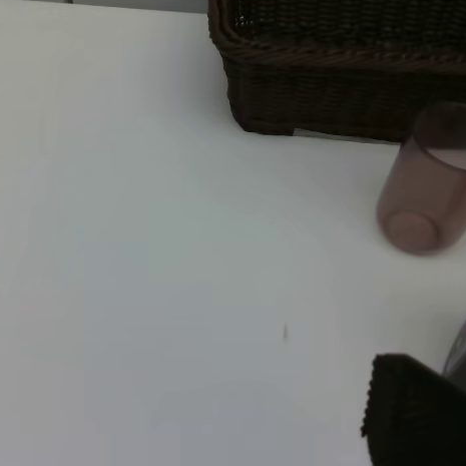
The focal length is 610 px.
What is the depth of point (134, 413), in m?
0.378
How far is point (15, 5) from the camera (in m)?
0.648
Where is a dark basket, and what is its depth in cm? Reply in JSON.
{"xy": [330, 59], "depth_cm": 44.6}
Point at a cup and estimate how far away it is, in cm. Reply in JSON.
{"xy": [423, 204], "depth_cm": 41.8}
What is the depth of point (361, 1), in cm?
58.7
